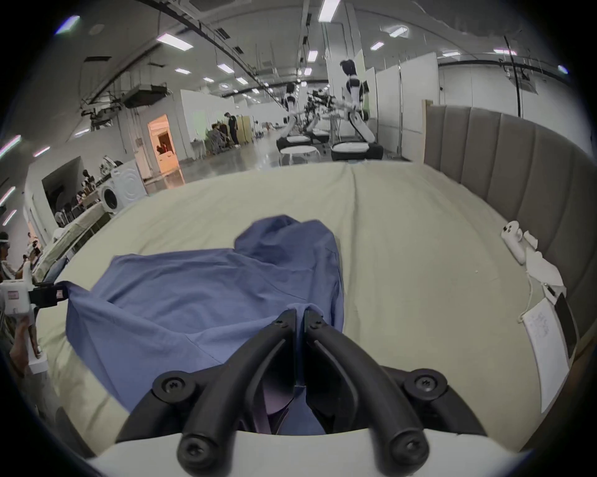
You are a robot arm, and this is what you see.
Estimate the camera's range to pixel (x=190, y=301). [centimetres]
23.0 cm
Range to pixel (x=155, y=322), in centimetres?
19.2 cm
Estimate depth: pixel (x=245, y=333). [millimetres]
161 mm
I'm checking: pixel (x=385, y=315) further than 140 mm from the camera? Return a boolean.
True
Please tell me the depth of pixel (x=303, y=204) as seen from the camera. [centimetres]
45.9 cm
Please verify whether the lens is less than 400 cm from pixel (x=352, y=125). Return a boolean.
True
